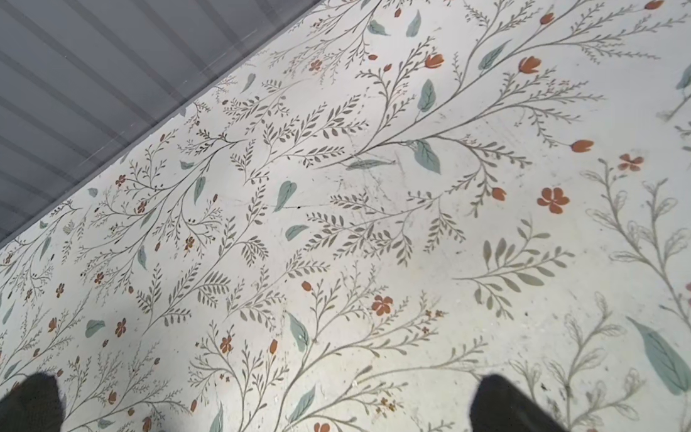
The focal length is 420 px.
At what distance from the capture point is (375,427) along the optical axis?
29.5 centimetres

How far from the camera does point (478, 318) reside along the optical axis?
0.966ft

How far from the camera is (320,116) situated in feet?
1.360

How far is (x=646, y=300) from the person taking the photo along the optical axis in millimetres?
266

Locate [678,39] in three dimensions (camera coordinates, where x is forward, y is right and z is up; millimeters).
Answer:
(307, 210, 110)

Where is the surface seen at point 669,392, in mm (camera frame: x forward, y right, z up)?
(250, 151, -76)

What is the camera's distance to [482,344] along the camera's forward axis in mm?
288

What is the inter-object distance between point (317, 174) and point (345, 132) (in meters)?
0.046

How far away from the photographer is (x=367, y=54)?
417mm

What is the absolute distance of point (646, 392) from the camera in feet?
0.832

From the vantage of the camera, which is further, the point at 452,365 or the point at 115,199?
the point at 115,199

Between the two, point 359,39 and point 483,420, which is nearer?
point 483,420

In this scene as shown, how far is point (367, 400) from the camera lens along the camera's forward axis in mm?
302

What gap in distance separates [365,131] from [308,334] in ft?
0.556

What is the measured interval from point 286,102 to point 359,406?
0.279 m

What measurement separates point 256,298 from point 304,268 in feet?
0.163

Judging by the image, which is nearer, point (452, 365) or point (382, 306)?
point (452, 365)

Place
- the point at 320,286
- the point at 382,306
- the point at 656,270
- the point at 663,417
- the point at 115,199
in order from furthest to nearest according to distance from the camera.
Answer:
1. the point at 115,199
2. the point at 320,286
3. the point at 382,306
4. the point at 656,270
5. the point at 663,417

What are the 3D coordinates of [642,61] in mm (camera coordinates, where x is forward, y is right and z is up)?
(311, 191, 98)

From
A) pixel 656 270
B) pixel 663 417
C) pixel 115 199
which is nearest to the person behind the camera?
pixel 663 417

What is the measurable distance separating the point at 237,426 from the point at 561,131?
305 millimetres

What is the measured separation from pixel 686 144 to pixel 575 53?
0.295ft

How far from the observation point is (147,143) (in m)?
0.527
